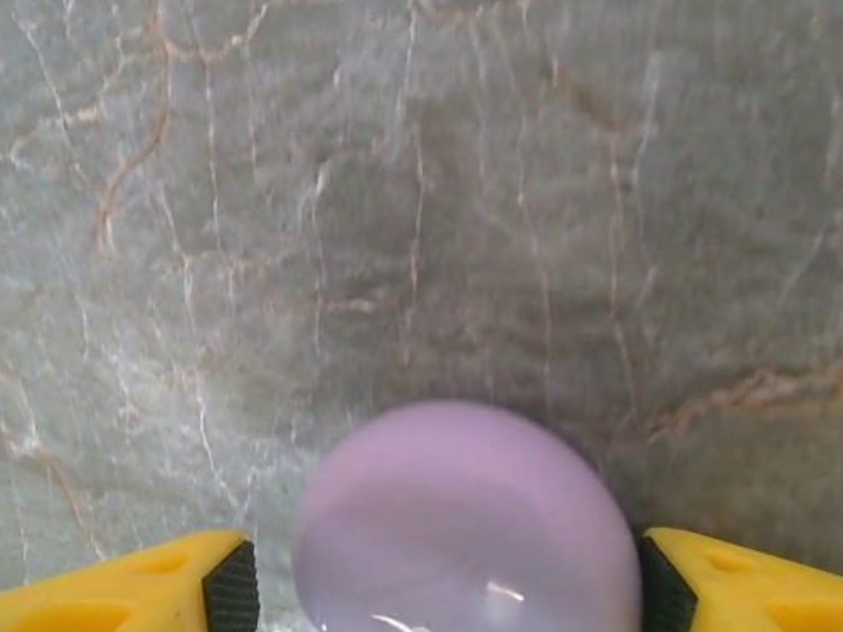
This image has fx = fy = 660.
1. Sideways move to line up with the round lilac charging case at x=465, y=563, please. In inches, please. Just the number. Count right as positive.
+0.1
